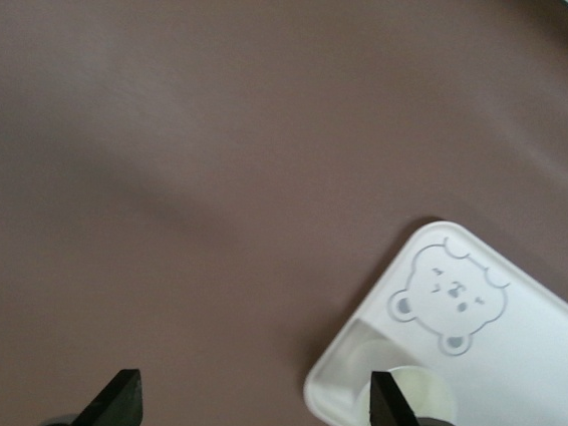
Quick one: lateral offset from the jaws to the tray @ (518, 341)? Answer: Looks like 9.4 inches to the right.
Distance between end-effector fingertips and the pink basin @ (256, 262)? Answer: I can't find the pink basin in this picture.
